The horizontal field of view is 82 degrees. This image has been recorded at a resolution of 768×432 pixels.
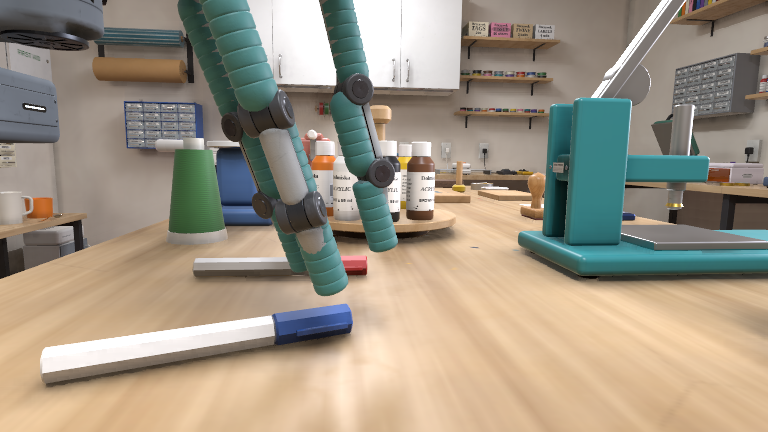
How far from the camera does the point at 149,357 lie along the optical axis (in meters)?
0.201

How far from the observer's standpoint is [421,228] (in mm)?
511

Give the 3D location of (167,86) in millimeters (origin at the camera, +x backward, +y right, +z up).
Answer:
(-3065, -1508, 902)

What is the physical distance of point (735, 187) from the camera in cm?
175.3

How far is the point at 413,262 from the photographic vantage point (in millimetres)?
419

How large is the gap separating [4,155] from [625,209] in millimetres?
4103

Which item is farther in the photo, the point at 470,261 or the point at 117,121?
the point at 117,121

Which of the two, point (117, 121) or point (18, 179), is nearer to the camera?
point (18, 179)

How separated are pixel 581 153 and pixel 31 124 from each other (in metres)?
0.604

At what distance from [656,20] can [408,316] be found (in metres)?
0.350

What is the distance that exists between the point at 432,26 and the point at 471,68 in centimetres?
53.1

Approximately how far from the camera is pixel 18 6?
1.368ft

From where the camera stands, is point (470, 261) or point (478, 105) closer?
point (470, 261)

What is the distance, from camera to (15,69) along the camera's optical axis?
2483mm

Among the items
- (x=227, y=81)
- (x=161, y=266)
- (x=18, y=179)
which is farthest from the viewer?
(x=18, y=179)

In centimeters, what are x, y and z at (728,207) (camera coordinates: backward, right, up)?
(-181.2, 141.9, 3.5)

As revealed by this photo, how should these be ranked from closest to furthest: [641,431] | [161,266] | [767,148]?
[641,431] < [161,266] < [767,148]

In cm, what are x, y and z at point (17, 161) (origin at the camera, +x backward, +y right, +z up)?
(-270.5, -225.4, 33.5)

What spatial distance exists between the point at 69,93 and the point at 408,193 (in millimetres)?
3395

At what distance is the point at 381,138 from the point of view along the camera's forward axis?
0.580 meters

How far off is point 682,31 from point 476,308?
3.358 m

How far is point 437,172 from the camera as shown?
9.409 feet

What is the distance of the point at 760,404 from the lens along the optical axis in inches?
7.10
